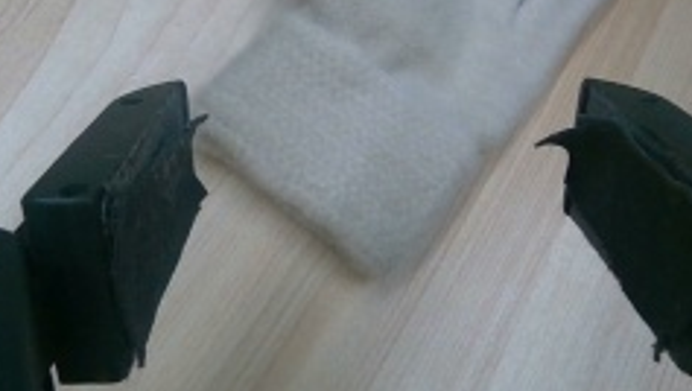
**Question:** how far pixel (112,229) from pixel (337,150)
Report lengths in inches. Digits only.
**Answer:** 4

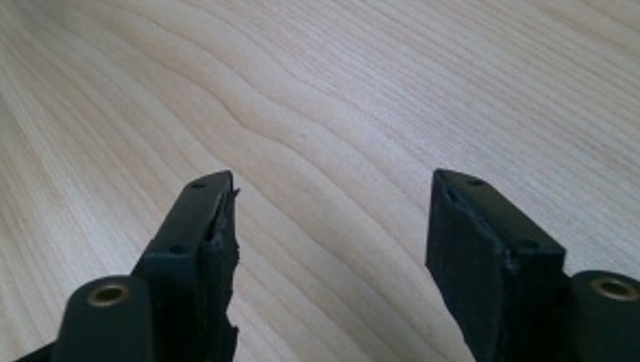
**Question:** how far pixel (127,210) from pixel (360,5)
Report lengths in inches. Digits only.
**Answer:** 5

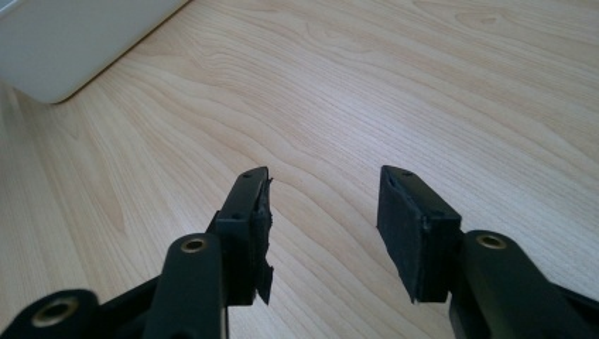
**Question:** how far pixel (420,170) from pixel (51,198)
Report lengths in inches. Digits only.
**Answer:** 12

